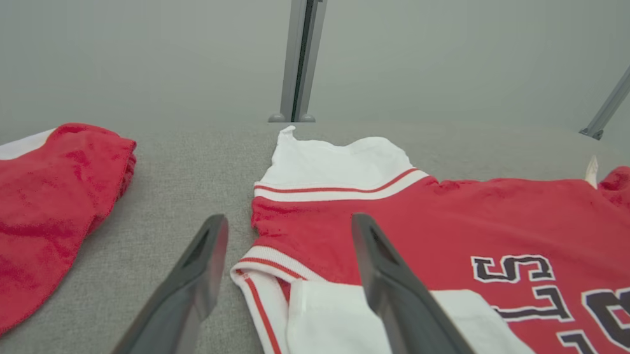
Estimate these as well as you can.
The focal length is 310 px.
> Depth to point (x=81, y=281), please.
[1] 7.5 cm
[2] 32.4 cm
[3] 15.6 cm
3
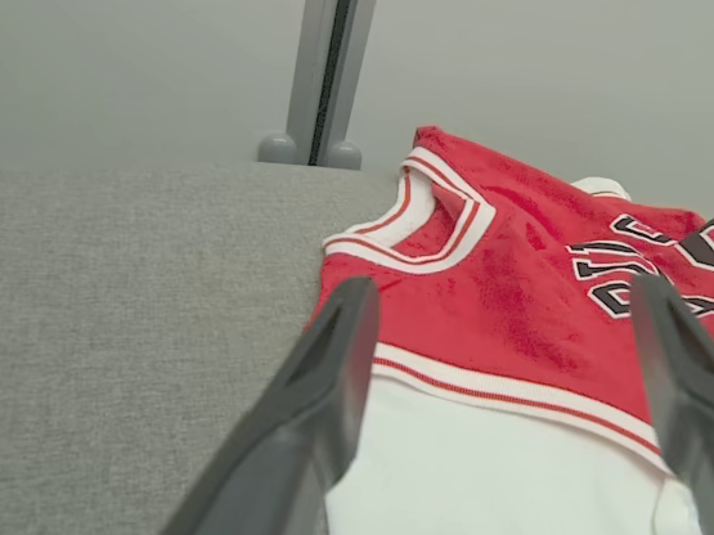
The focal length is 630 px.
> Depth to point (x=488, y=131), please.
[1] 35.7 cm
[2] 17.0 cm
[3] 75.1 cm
3
